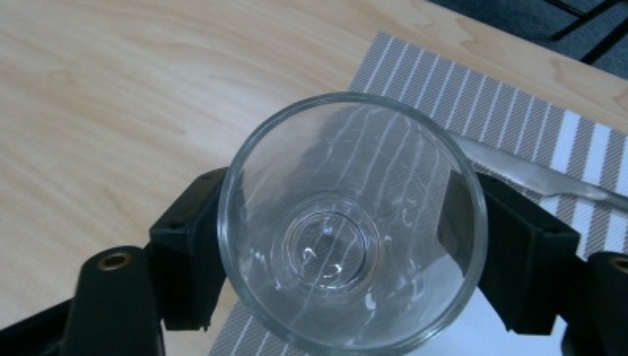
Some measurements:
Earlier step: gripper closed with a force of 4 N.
Operator: Is pixel [172, 230] in front of the striped mat at [480, 111], as seen from the camera?
Robot: Yep
Operator: What depth would a depth sensor at the camera report for pixel [235, 298]?
Robot: 20.4cm
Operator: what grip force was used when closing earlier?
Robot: 4 N
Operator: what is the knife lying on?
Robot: the striped mat
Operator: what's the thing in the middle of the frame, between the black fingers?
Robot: a clear drinking glass
Operator: Estimate how far the striped mat at [480, 111] lies from pixel [206, 296] in the physical scene.
Robot: 23.8cm
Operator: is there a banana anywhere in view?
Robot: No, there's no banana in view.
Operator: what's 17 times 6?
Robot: 17 times 6 is 102.
